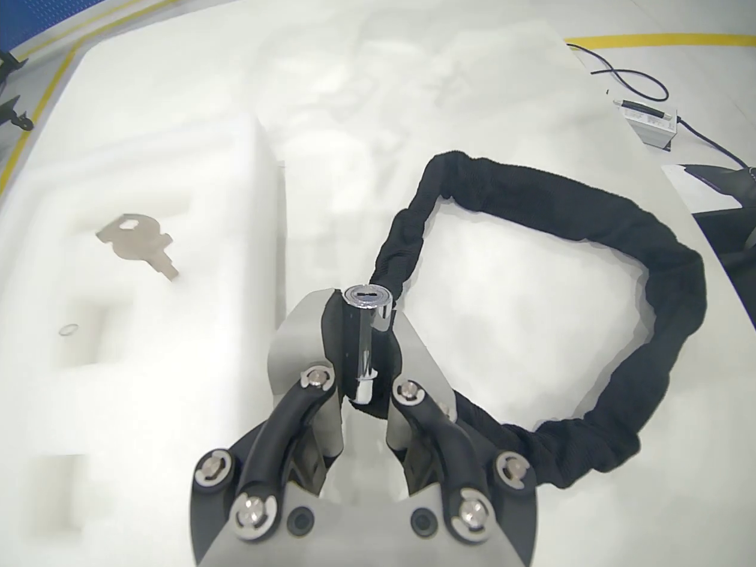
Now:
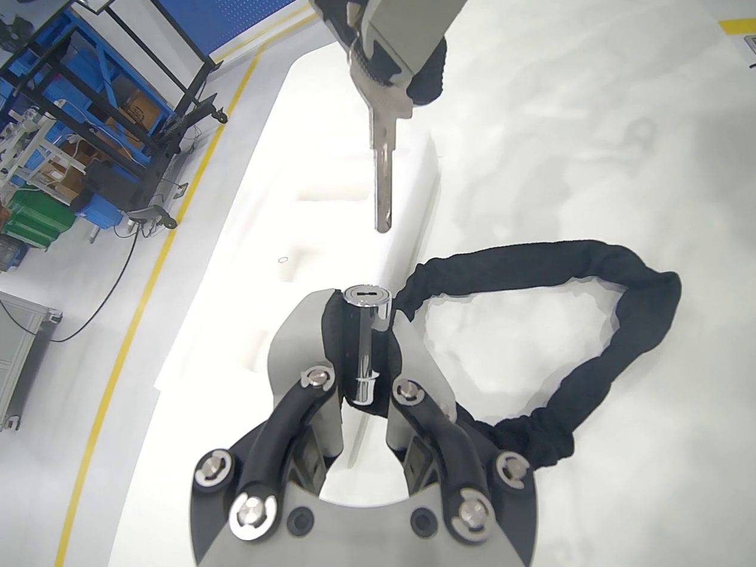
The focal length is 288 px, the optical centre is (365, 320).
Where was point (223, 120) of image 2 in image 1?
[27, 127]
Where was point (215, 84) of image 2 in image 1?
[17, 85]
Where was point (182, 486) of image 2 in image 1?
out of view
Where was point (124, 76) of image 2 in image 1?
out of view
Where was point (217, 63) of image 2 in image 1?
[20, 61]
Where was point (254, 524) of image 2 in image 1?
on the gripper
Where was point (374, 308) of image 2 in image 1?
moved
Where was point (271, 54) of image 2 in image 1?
[88, 50]
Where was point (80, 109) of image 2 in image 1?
out of view
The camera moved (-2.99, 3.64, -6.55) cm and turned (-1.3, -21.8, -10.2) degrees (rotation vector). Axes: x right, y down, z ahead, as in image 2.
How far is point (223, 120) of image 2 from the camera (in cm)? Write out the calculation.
Match in image 1: (27, 127)
Lens distortion: too large to triangulate
Estimated depth: about 210.6 cm
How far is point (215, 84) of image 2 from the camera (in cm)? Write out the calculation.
Match in image 1: (17, 85)
Lens distortion: too large to triangulate
Estimated depth: about 259.4 cm
